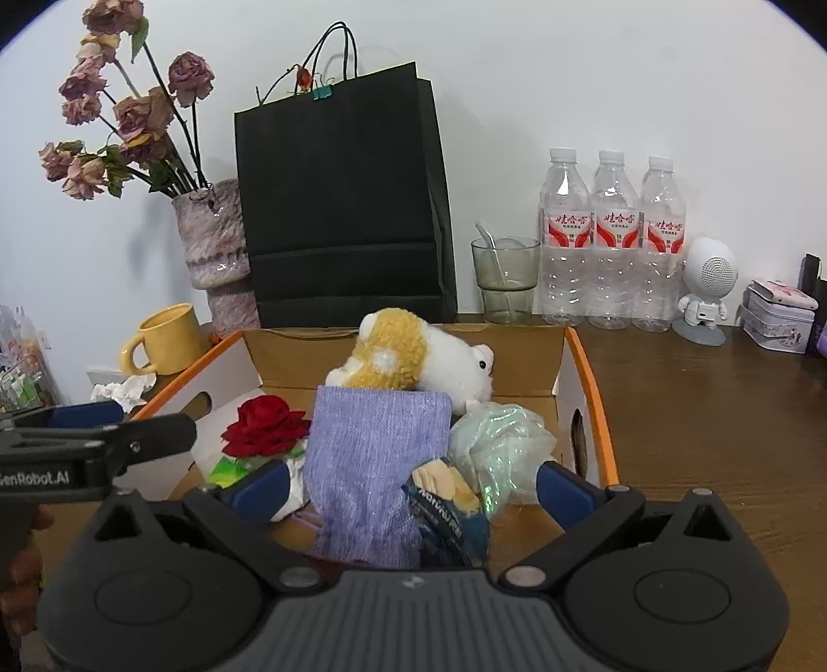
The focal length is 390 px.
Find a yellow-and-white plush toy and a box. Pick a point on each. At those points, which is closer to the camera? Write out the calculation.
Yellow-and-white plush toy: pixel (397, 353), depth ≈ 28.7 cm
Box: pixel (541, 365), depth ≈ 32.7 cm
Compare the depths: 28.7 < 32.7
Closer: yellow-and-white plush toy
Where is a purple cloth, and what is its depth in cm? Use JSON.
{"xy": [368, 439], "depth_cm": 25.7}
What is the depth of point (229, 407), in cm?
30.4
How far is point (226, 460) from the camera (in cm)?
25.3
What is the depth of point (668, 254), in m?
0.380
